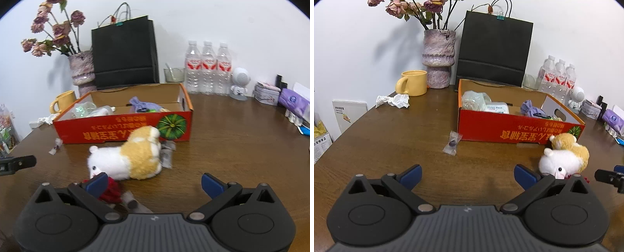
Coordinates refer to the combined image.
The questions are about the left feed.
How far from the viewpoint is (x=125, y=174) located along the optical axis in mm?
202

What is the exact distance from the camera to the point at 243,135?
30.3cm

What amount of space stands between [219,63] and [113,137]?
1.547 feet

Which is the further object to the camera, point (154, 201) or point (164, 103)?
point (164, 103)

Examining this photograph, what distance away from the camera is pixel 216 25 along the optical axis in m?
0.405

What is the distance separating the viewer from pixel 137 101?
37.0 centimetres

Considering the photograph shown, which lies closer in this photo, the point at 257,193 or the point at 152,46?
the point at 257,193

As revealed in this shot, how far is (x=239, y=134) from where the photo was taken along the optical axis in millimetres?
304

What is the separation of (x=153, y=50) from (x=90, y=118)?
0.366m

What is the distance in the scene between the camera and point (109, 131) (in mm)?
293

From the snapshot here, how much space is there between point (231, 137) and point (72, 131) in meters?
0.370

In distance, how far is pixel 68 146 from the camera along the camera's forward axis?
1.048ft

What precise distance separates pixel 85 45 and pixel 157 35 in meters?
0.367

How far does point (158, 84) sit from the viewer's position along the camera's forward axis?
44.5 centimetres

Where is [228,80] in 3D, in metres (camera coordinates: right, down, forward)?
(0.297, -0.242, 0.496)

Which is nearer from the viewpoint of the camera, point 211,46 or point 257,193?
point 257,193

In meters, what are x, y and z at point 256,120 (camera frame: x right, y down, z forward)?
(0.309, -0.058, 0.358)
